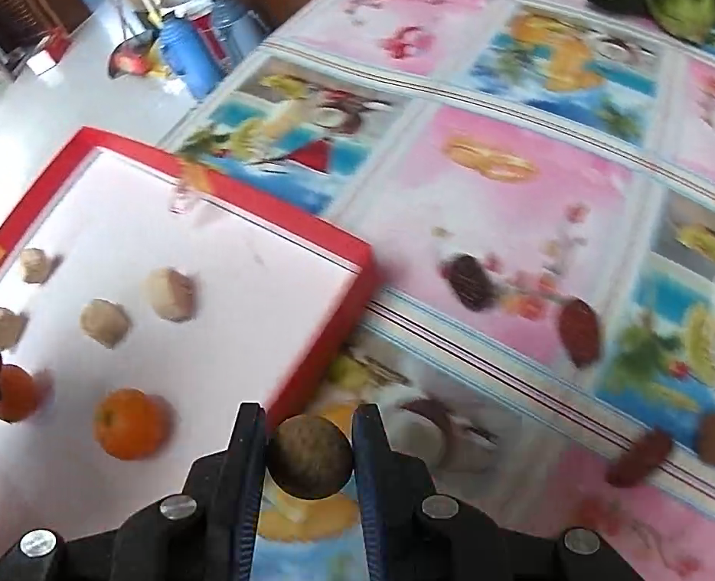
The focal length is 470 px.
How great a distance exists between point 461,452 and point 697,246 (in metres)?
0.160

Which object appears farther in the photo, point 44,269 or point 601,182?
point 44,269

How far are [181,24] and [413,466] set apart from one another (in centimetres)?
171.6

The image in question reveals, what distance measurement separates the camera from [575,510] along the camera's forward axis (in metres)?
0.160

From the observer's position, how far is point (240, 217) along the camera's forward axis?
253 mm

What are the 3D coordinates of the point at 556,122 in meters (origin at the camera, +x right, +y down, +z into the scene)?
(0.120, -0.099, 0.252)

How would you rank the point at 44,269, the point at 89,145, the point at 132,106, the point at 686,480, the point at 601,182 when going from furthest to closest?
the point at 132,106 → the point at 89,145 → the point at 44,269 → the point at 601,182 → the point at 686,480

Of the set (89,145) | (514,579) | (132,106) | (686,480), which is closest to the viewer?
(514,579)

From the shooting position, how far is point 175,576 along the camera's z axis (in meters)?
0.063

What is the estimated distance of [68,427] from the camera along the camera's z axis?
0.208 metres

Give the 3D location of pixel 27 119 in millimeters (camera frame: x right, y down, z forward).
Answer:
(-1866, -1000, 2090)

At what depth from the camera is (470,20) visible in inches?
12.54

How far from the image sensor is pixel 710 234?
0.648ft

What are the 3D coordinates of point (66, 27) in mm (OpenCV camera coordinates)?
(-2110, -2001, 2625)

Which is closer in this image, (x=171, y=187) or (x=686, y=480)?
(x=686, y=480)

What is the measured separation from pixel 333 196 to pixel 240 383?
0.117 m

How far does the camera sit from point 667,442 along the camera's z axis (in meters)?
0.153

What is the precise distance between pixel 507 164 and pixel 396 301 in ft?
0.333

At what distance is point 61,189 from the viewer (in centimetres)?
30.1

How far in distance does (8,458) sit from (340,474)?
0.740 ft

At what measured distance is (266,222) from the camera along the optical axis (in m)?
0.241

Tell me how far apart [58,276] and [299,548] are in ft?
0.742

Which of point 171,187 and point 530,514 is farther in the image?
point 171,187
